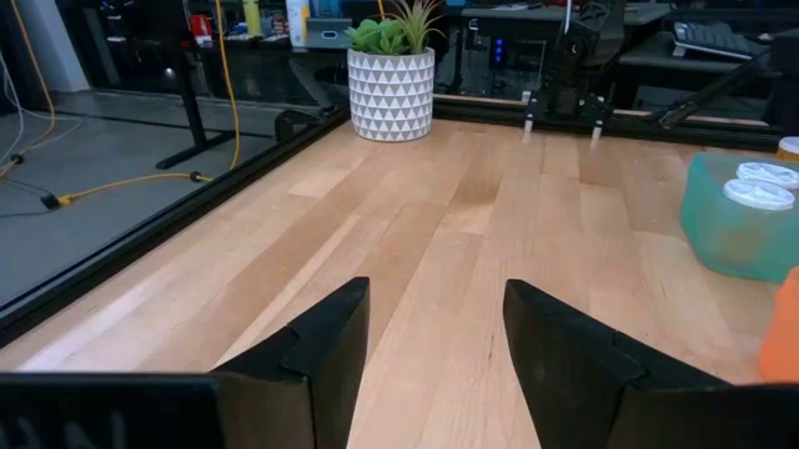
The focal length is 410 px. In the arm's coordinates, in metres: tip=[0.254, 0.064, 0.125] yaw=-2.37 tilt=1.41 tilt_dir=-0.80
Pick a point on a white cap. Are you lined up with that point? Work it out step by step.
White cap: at (762, 195)
Going straight down, the gripper lands: below the picture
Gap right in the picture ≈ 0.278 m
Gap up in the picture ≈ 0.208 m
Picture right, in the arm's axes = (cos(yaw), sin(yaw)) = (cos(-2.37), sin(-2.37)) = (-0.717, -0.697)
Picture up, in the arm's axes = (-sin(yaw), cos(yaw)) = (0.697, -0.717)
Move = gap right × picture right + gap up × picture up = 0.278 × (-0.717, -0.697) + 0.208 × (0.697, -0.717) = (-0.054, -0.343) m
Target = tip + move = (0.254, 0.064) + (-0.054, -0.343) = (0.200, -0.279) m
Length of the move = √((-0.054)² + (-0.343)²) = 0.347 m
Lined up (within 0.02 m)? 0.347 ≥ 0.02, so no
